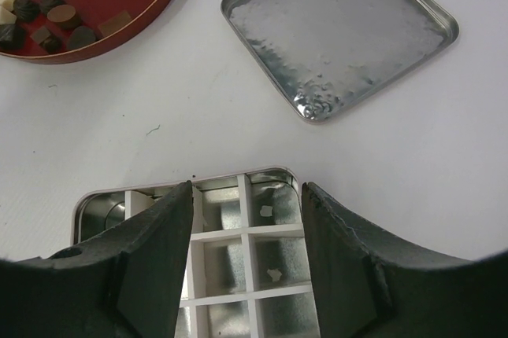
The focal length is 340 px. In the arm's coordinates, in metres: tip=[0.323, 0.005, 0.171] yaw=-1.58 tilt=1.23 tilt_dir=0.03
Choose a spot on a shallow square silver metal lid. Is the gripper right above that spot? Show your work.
Shallow square silver metal lid: pixel (342, 31)
Where the gripper would land: (262, 222)
Error right in the image ≈ 0.083 m
Error up in the image ≈ 0.202 m
Image right, in the arm's axes = (cos(yaw), sin(yaw)) = (cos(-1.58), sin(-1.58)) = (-0.009, -1.000)
Image up, in the arm's axes = (-sin(yaw), cos(yaw)) = (1.000, -0.009)
Move = error right · image right + error up · image up = 0.083 · (-0.009, -1.000) + 0.202 · (1.000, -0.009) = (0.201, -0.085) m
New position = tip + move = (0.323, 0.005) + (0.201, -0.085) = (0.524, -0.080) m
Distance to move = √(0.201² + (-0.085)²) = 0.218 m
Lined up (within 0.02 m)? 0.218 ≥ 0.02, so no
